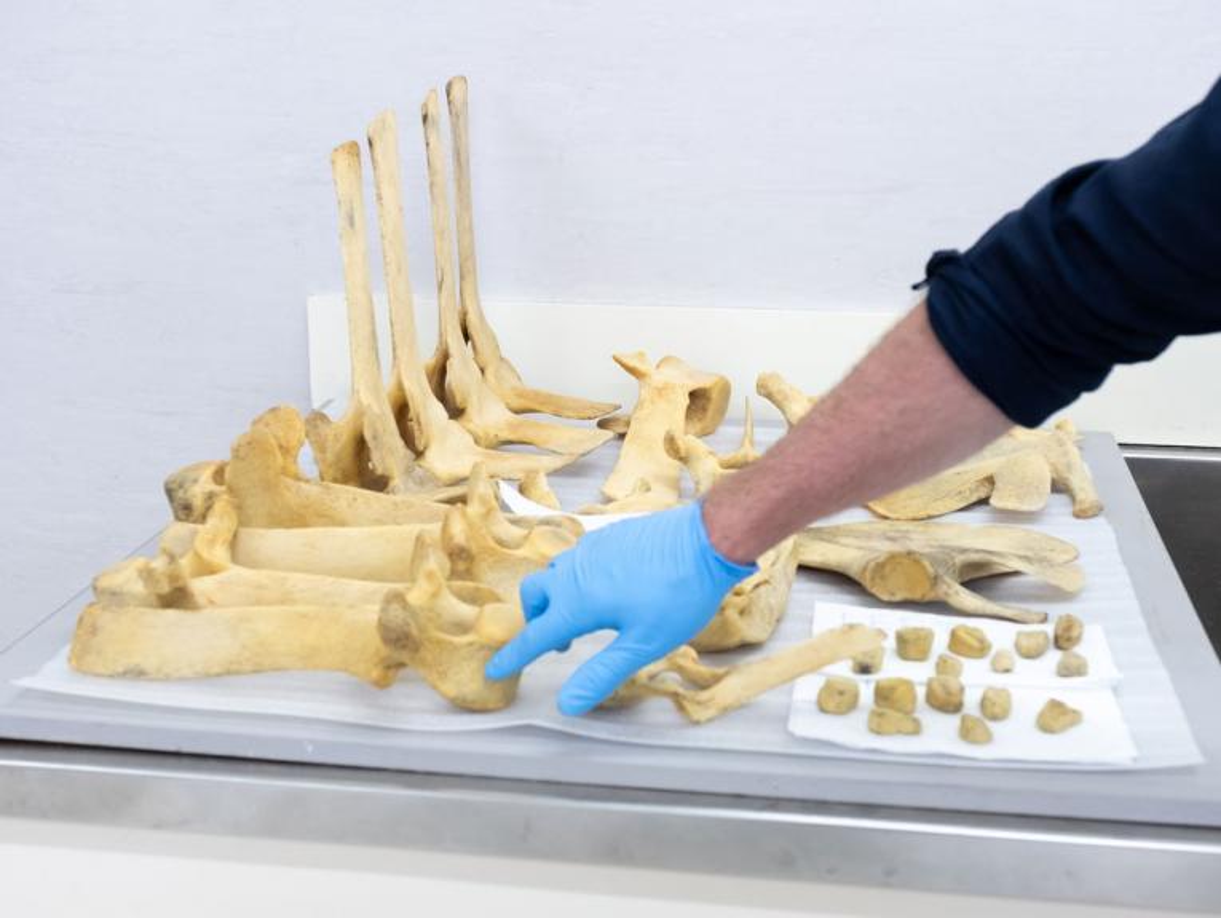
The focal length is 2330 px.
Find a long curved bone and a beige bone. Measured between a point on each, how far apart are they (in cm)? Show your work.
Long curved bone: pixel (315, 639), depth ≈ 153.6 cm
Beige bone: pixel (407, 364), depth ≈ 194.6 cm
Gap in the image plane ≈ 19.9 cm
Depth gap = 194.6 − 153.6 = 41.0 cm
Distance = √(gap in the image plane² + depth gap²) = √(19.9² + 41.0²) = 45.6 cm
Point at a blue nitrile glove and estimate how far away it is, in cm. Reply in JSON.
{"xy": [624, 599], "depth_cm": 147.1}
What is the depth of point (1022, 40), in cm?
208.9
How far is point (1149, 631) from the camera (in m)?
1.637
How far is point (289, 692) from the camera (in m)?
1.544
